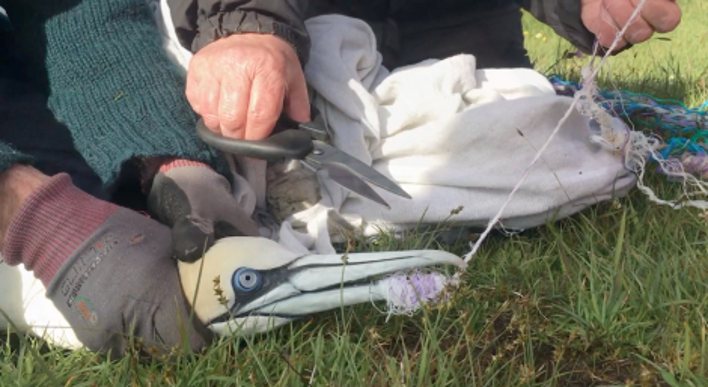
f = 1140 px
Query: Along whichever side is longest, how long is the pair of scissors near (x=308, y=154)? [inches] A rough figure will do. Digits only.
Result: 7
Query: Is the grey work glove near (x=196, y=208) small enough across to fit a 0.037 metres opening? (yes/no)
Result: No
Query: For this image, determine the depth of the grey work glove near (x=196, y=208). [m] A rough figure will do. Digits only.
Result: 0.84
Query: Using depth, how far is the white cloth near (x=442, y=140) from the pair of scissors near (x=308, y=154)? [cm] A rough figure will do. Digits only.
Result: 16
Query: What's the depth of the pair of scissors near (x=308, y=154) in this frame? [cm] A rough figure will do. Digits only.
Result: 84
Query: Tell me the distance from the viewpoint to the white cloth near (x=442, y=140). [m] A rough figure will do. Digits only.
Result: 0.96
